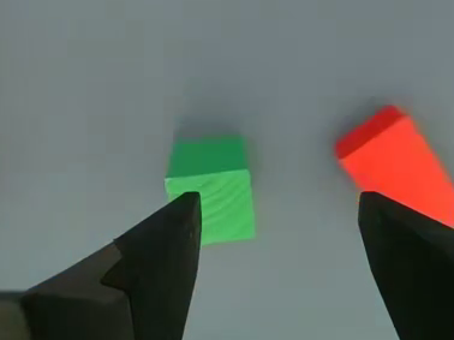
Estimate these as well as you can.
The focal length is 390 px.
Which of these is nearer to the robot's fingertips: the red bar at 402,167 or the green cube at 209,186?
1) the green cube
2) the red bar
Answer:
1
